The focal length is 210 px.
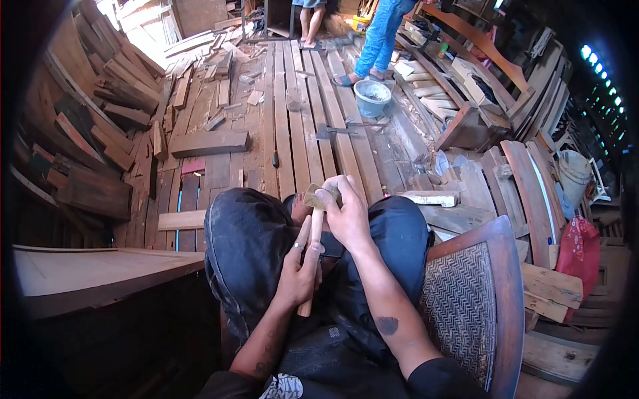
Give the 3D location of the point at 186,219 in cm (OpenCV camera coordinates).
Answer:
(-81.2, 12.9, 100.2)

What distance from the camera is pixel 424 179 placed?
1.230m

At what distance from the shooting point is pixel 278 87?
1.345 metres

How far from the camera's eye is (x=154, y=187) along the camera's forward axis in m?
1.076

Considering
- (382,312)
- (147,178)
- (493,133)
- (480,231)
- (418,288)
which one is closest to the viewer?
(480,231)

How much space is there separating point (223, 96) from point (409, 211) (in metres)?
1.714

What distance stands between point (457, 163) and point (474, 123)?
36.2 cm

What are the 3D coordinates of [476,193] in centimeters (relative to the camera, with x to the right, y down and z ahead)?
(76.1, -2.3, 81.9)

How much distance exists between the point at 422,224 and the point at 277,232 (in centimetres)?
29.6

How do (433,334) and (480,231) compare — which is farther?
(433,334)

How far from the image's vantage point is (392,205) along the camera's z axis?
1.350ft

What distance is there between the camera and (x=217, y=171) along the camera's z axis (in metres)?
1.170

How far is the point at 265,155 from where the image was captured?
1104mm

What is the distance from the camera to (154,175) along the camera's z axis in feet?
3.651

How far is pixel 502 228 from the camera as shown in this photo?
0.801ft

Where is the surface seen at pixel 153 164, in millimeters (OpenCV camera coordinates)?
(-1282, -252, 1123)

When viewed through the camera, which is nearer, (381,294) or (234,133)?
(381,294)

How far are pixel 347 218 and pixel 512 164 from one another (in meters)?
0.797

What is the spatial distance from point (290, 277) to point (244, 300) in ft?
0.346

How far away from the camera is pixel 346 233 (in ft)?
1.138

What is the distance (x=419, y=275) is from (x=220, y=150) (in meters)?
1.309

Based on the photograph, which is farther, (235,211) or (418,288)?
(418,288)

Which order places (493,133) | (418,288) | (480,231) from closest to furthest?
1. (480,231)
2. (418,288)
3. (493,133)
